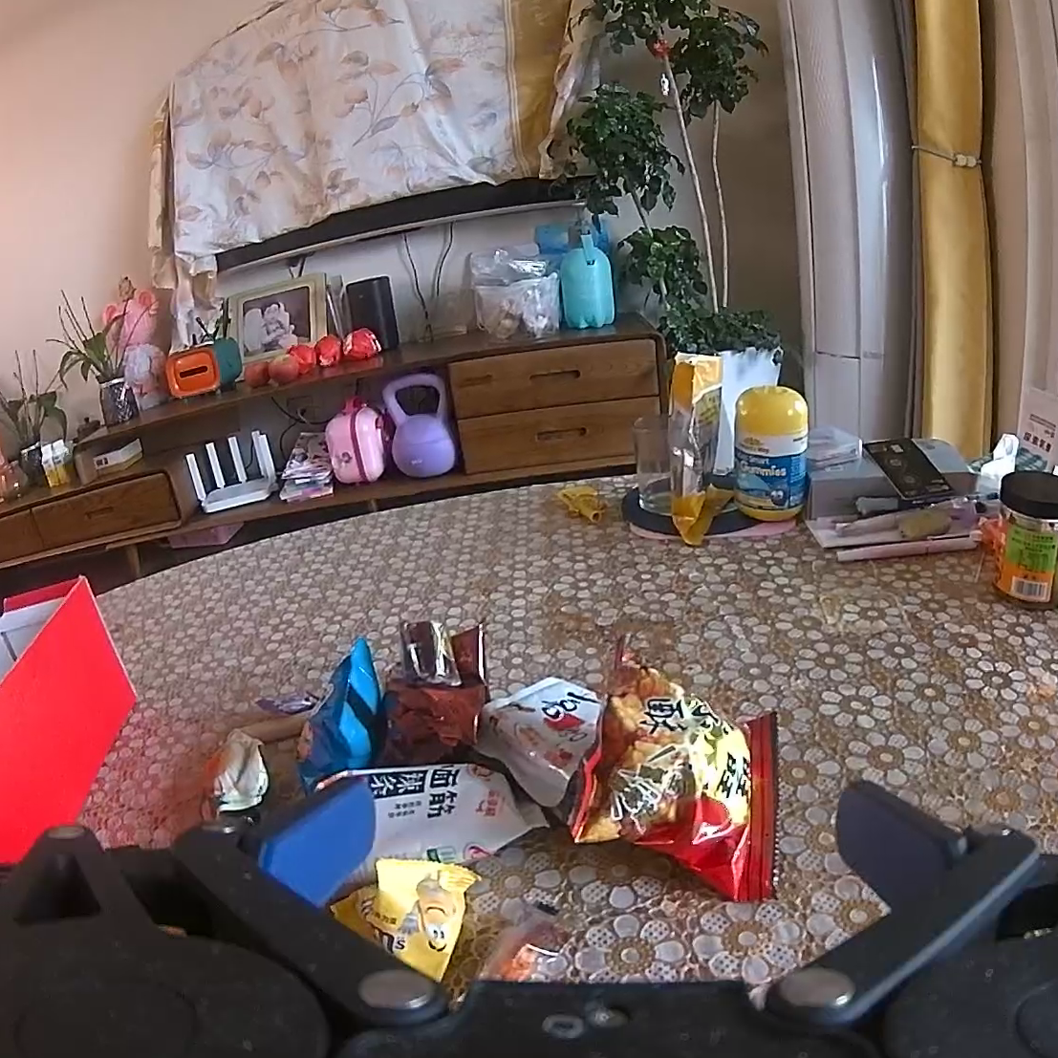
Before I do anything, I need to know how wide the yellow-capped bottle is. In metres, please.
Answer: 0.059 meters
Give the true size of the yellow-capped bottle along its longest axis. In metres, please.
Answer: 0.111 meters
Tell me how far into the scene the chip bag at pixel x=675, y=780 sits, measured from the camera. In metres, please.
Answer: 0.274 meters
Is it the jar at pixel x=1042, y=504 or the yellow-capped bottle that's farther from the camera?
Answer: the yellow-capped bottle
